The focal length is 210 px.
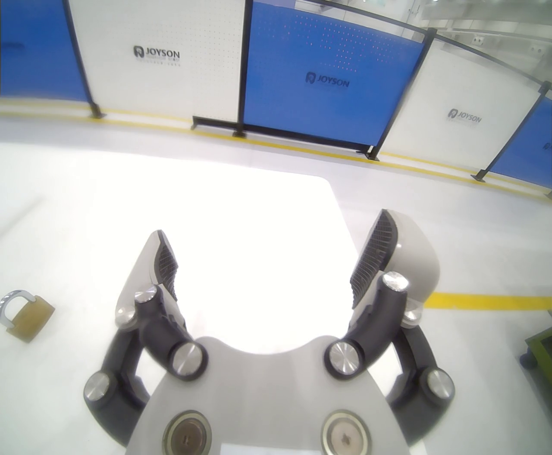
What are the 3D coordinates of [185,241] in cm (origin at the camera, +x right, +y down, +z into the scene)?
(-14.4, 3.4, 34.0)

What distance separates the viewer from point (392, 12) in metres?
1.477

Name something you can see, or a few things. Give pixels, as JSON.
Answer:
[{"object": "padlock", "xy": [26, 317]}]

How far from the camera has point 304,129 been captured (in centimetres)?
207.9

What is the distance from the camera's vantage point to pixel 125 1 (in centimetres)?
140.8

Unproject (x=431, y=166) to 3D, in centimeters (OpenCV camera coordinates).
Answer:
(181.9, -61.8, 230.1)

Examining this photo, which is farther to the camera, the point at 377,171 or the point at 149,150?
the point at 377,171

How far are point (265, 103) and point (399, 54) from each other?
120.8cm

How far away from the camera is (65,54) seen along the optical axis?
63.58 inches

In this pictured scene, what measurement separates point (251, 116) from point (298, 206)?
185.9 centimetres

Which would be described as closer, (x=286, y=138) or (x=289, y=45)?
(x=289, y=45)

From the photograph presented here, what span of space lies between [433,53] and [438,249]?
1.634 metres

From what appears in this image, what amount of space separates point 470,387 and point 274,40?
8.130ft

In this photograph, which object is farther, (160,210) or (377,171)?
(377,171)

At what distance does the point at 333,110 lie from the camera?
6.378 ft

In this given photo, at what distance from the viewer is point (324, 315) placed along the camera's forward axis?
0.282 metres

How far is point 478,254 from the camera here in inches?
56.23

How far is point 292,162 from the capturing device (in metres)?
1.894
